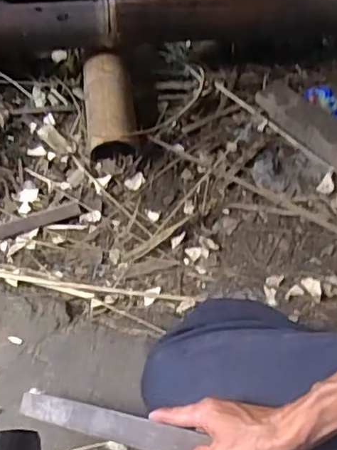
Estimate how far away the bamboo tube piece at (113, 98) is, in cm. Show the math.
Endpoints: (100, 52), (112, 151)
Real size ≈ 15.7 cm
Size in the image = sqrt((112 - 100)^2 + (151 - 52)^2) = 100 px
Focal length ≈ 550 px
Distance from the camera = focal length * real size / size in the image = 550 * 15.7 / 100 = 86.3 cm
